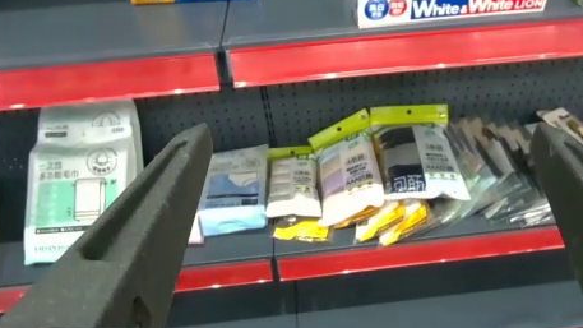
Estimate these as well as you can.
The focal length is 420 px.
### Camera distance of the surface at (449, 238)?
The depth is 68.9 centimetres.

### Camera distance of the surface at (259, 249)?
The depth is 74.6 centimetres.

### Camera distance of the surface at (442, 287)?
The depth is 103.2 centimetres.

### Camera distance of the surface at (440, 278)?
The depth is 104.9 centimetres.

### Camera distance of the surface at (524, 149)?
The depth is 78.6 centimetres.

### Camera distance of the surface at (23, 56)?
The depth is 45.8 centimetres.

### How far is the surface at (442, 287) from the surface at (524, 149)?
I get 42.5 centimetres.

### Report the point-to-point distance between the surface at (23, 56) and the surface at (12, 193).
They're about 57.4 centimetres apart.

